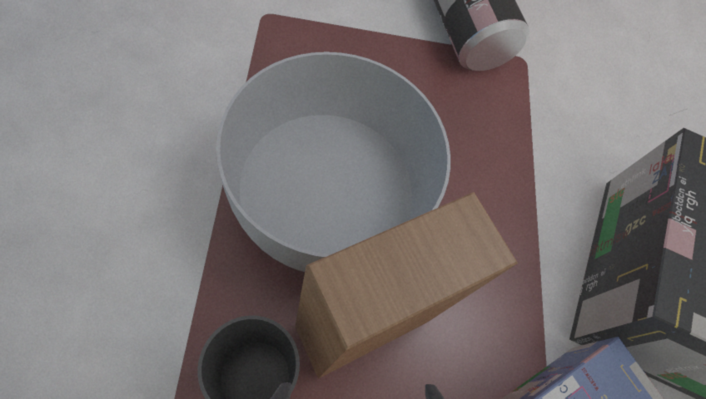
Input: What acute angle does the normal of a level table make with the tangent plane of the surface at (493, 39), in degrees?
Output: approximately 0°
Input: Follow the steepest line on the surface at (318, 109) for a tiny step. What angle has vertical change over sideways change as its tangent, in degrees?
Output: approximately 75°
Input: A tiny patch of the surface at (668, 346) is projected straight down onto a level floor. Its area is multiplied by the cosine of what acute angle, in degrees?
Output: approximately 90°
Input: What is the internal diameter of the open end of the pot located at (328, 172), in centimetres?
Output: approximately 12 centimetres
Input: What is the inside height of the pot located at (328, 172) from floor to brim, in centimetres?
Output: approximately 6 centimetres
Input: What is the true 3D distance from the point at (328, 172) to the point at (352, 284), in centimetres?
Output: approximately 16 centimetres
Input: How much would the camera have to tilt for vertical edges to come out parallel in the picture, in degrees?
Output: approximately 65°
